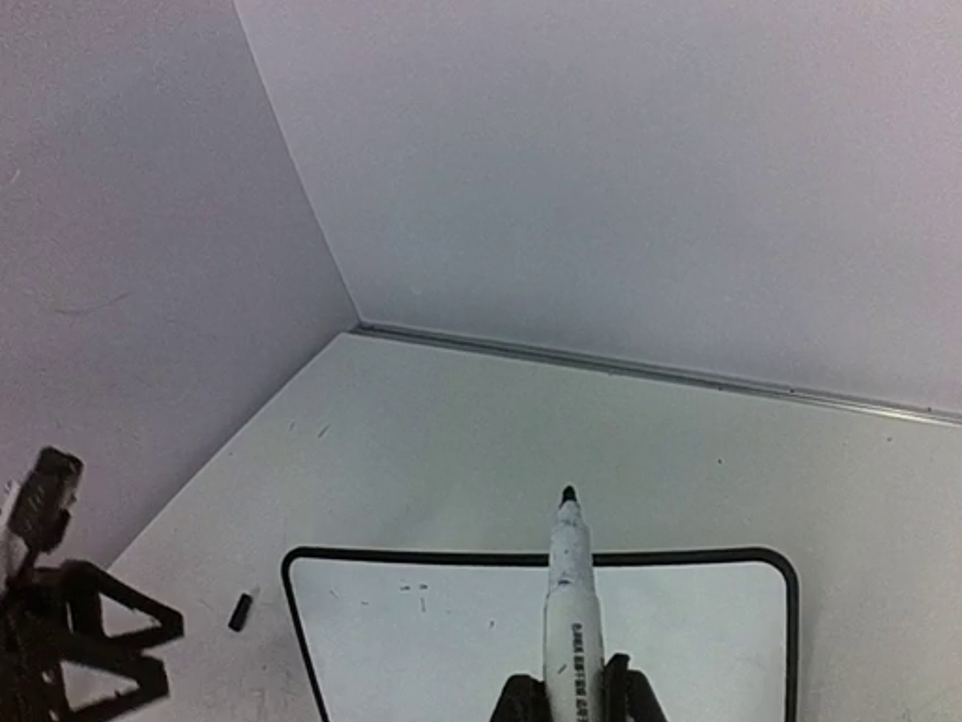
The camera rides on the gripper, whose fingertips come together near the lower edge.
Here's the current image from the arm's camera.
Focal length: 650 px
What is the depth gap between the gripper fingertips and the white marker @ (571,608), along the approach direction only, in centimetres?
1.5 centimetres
